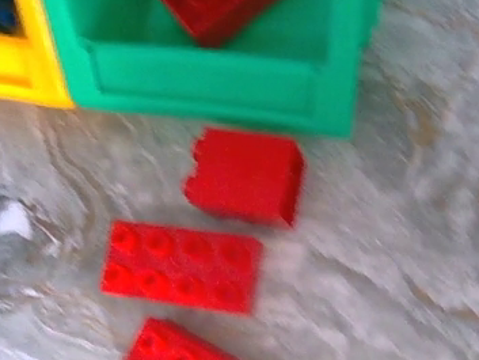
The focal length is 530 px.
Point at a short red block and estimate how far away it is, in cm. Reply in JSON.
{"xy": [246, 175], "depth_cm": 20.7}
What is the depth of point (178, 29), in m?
0.255
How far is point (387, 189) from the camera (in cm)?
22.8
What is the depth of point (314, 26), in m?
0.245
